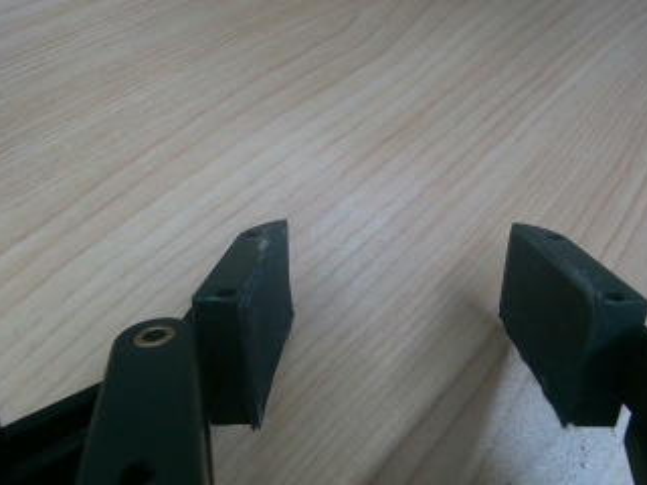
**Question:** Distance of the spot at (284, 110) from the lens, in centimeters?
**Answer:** 14 centimeters

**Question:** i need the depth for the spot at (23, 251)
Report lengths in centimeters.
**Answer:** 12 centimeters

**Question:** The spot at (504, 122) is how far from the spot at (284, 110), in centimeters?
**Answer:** 7 centimeters

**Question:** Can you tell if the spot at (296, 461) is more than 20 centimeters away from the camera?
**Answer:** No

